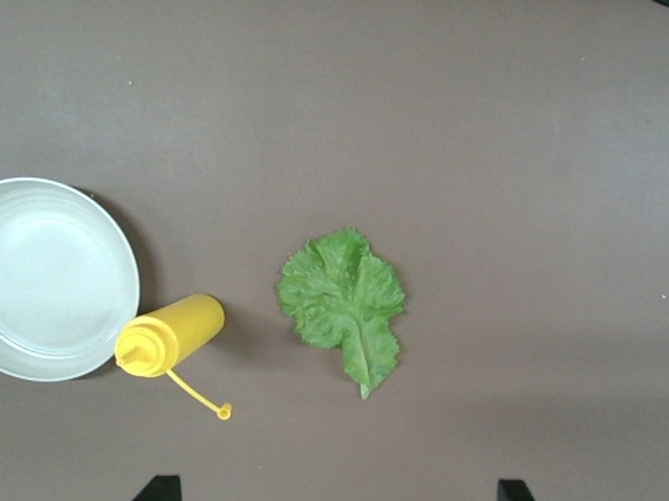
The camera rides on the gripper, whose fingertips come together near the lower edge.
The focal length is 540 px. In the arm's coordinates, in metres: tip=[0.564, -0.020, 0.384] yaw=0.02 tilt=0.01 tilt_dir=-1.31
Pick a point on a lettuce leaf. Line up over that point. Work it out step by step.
Lettuce leaf: pixel (340, 293)
Spot straight below the gripper: (363, 309)
Error right in the picture ≈ -0.023 m
Error up in the picture ≈ 0.015 m
Picture right, in the arm's axes = (cos(yaw), sin(yaw)) = (cos(0.02), sin(0.02)) = (1.000, 0.020)
Picture up, in the arm's axes = (-sin(yaw), cos(yaw)) = (-0.020, 1.000)
Move = error right × picture right + error up × picture up = -0.023 × (1.000, 0.020) + 0.015 × (-0.020, 1.000) = (-0.023, 0.015) m
Target = tip + move = (0.564, -0.020) + (-0.023, 0.015) = (0.541, -0.005) m
Distance to move = √((-0.023)² + 0.015²) = 0.027 m
Lined up already (within 0.02 m)? 0.027 ≥ 0.02, so no
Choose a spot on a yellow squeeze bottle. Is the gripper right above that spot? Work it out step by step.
Yellow squeeze bottle: pixel (158, 339)
Spot straight below the gripper: (363, 309)
Error right in the picture ≈ -0.150 m
Error up in the picture ≈ -0.001 m
Picture right, in the arm's axes = (cos(yaw), sin(yaw)) = (cos(0.02), sin(0.02)) = (1.000, 0.020)
Picture up, in the arm's axes = (-sin(yaw), cos(yaw)) = (-0.020, 1.000)
Move = error right × picture right + error up × picture up = -0.150 × (1.000, 0.020) + (-0.001) × (-0.020, 1.000) = (-0.150, -0.004) m
Target = tip + move = (0.564, -0.020) + (-0.150, -0.004) = (0.414, -0.024) m
Distance to move = √((-0.150)² + (-0.004)²) = 0.150 m
Lined up (within 0.02 m)? 0.150 ≥ 0.02, so no
